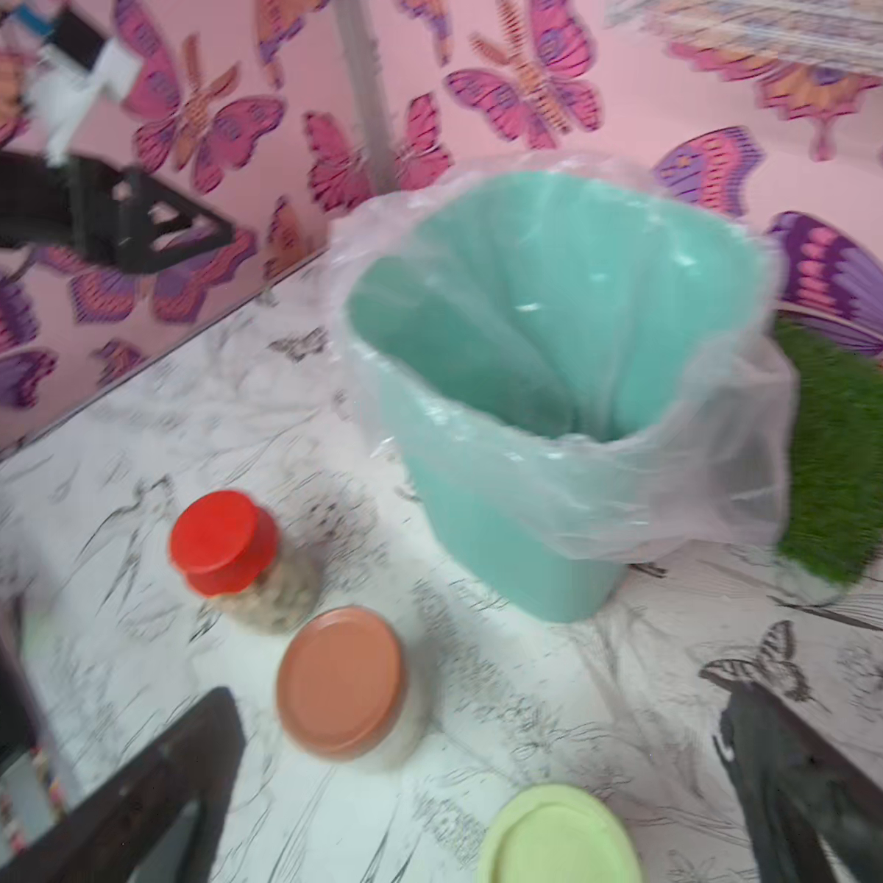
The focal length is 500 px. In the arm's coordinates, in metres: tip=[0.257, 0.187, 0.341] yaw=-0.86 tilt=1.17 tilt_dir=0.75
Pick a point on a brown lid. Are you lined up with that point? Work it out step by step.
Brown lid: at (341, 688)
Going straight down, the gripper lands at: (521, 822)
Gap right in the image: about -0.111 m
Gap up in the image: about 0.065 m
Image right, in the arm's axes = (cos(yaw), sin(yaw)) = (cos(-0.86), sin(-0.86)) = (0.652, -0.758)
Image up, in the arm's axes = (-sin(yaw), cos(yaw)) = (0.758, 0.652)
Move = gap right * image right + gap up * image up = -0.111 * (0.652, -0.758) + 0.065 * (0.758, 0.652) = (-0.023, 0.127) m
New position = tip + move = (0.257, 0.187) + (-0.023, 0.127) = (0.234, 0.314) m
Length of the move = sqrt((-0.023)^2 + 0.127^2) = 0.129 m
Lined up (within 0.02 m)? 0.129 >= 0.02, so no
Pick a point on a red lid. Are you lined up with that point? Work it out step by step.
Red lid: at (223, 531)
Going straight down, the gripper lands at: (521, 822)
Gap right in the image: about -0.210 m
Gap up in the image: about 0.159 m
Image right, in the arm's axes = (cos(yaw), sin(yaw)) = (cos(-0.86), sin(-0.86)) = (0.652, -0.758)
Image up, in the arm's axes = (-sin(yaw), cos(yaw)) = (0.758, 0.652)
Move = gap right * image right + gap up * image up = -0.210 * (0.652, -0.758) + 0.159 * (0.758, 0.652) = (-0.016, 0.263) m
New position = tip + move = (0.257, 0.187) + (-0.016, 0.263) = (0.241, 0.450) m
Length of the move = sqrt((-0.016)^2 + 0.263^2) = 0.263 m
Lined up (within 0.02 m)? 0.263 >= 0.02, so no
